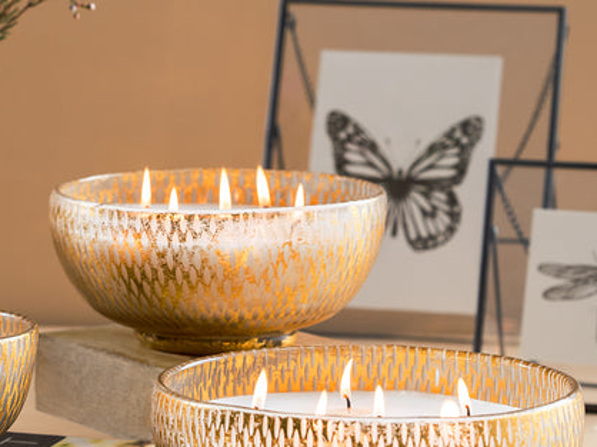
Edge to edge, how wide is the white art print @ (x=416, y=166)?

0.5 feet.

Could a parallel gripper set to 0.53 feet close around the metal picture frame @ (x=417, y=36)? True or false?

False.

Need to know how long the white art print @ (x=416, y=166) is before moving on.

0.8 feet.

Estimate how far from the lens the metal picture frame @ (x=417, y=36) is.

6.8 feet.

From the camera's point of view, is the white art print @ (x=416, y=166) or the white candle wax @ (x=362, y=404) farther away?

The white art print.

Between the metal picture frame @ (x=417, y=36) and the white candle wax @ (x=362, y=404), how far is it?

2.6 feet.

